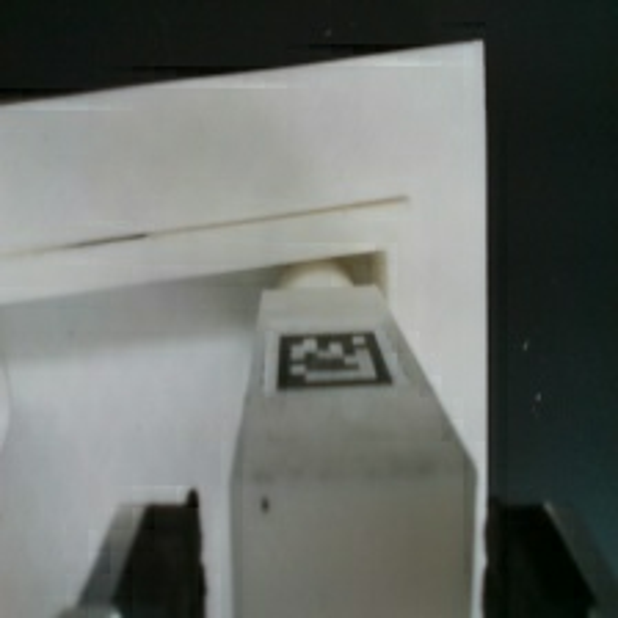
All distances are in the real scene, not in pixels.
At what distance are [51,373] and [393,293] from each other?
11.0 centimetres

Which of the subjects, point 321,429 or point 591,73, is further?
point 591,73

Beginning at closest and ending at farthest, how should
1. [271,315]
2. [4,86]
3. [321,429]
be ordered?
1. [321,429]
2. [271,315]
3. [4,86]

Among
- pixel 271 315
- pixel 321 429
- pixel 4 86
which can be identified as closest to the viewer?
pixel 321 429

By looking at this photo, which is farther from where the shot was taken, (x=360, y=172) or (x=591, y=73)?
(x=591, y=73)

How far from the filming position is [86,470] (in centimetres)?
14.7

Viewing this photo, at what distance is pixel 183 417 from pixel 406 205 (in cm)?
8.3

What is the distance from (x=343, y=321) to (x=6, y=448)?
0.390 feet

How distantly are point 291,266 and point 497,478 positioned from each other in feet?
0.299

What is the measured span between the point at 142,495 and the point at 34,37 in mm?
88

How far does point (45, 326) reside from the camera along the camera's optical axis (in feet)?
0.460

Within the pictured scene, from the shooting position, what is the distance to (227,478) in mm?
150

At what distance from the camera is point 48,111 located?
110 millimetres

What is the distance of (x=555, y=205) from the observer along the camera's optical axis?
150 mm

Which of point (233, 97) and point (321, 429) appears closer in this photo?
point (321, 429)

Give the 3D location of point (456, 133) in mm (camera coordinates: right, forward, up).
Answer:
(39, 118, 26)

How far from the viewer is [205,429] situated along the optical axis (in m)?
0.148

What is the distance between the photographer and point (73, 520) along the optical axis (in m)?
0.148

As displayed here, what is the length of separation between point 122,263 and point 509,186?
0.399 ft

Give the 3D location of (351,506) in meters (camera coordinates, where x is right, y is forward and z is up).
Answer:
(0.005, 0.058, -0.015)

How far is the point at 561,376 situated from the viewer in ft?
0.515

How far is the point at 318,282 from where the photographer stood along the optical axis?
0.122 metres

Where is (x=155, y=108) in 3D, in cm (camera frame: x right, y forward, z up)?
(-4.0, 11.1, 2.8)
